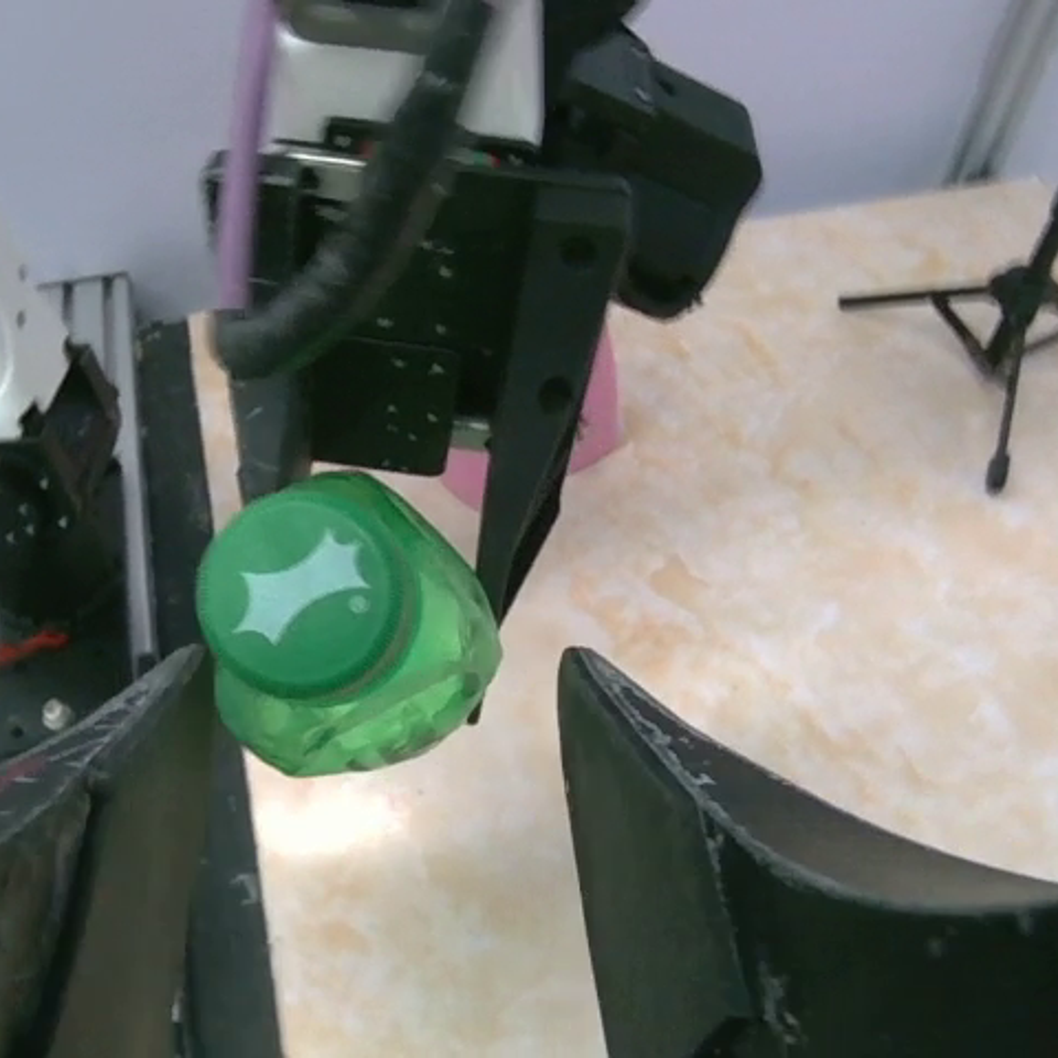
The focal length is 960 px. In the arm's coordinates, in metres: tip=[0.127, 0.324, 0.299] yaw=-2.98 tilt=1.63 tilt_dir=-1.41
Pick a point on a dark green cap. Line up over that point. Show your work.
Dark green cap: at (300, 591)
Where the gripper would land: (387, 666)
Error right in the image ≈ -0.011 m
Error up in the image ≈ -0.004 m
Image right, in the arm's axes = (cos(yaw), sin(yaw)) = (cos(-2.98), sin(-2.98)) = (-0.987, -0.161)
Image up, in the arm's axes = (-sin(yaw), cos(yaw)) = (0.161, -0.987)
Move = error right × image right + error up × image up = -0.011 × (-0.987, -0.161) + (-0.004) × (0.161, -0.987) = (0.010, 0.006) m
Target = tip + move = (0.127, 0.324) + (0.010, 0.006) = (0.137, 0.330) m
Length of the move = √(0.010² + 0.006²) = 0.012 m
Already lined up (within 0.02 m)? 0.012 < 0.02, so yes
